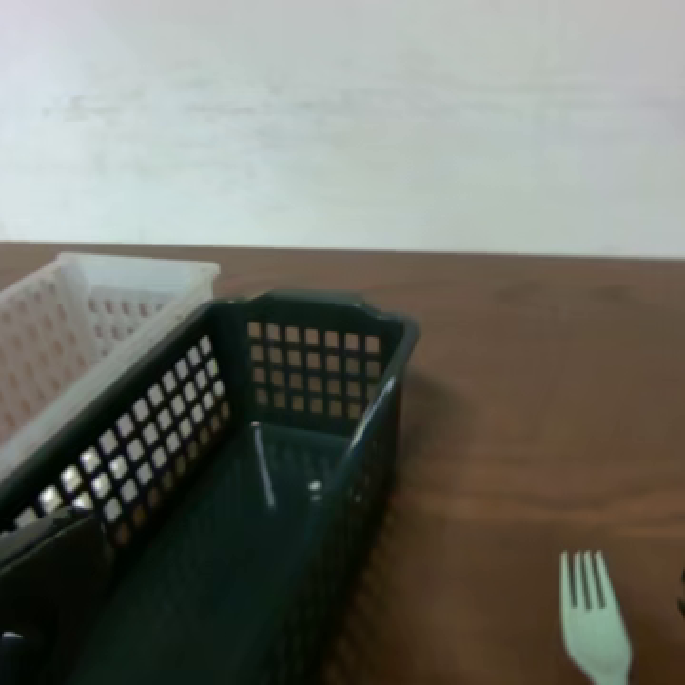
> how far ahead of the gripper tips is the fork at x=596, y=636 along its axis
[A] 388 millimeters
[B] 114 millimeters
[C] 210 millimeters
[B]
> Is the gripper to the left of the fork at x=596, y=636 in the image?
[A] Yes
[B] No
[A]
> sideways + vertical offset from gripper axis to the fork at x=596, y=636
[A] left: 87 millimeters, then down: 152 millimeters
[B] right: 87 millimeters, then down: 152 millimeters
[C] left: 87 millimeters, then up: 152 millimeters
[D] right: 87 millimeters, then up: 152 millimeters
[B]
